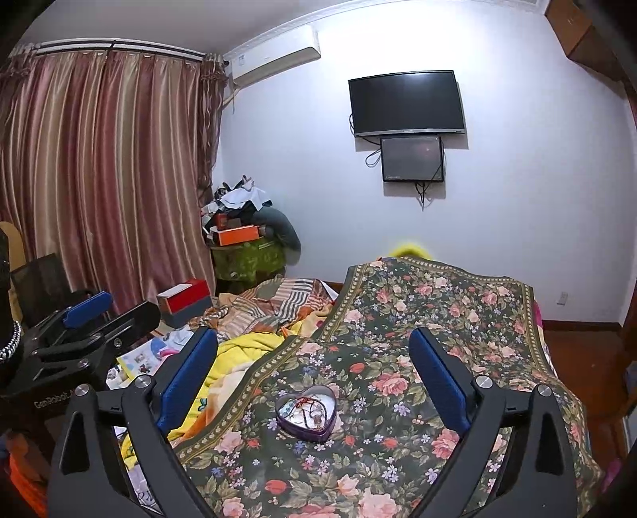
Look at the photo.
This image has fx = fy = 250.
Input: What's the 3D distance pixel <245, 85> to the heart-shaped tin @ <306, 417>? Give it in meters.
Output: 2.47 m
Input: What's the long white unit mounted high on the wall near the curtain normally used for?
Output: It's an air conditioner, used for cooling the room.
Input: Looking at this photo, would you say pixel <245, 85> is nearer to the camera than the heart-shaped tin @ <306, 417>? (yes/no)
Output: no
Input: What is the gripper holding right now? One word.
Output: Nothing
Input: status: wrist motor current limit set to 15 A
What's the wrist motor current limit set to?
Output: 15 A
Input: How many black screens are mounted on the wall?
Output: There are two black screens on the wall.
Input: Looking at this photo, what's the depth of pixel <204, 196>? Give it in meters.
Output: 2.03 m
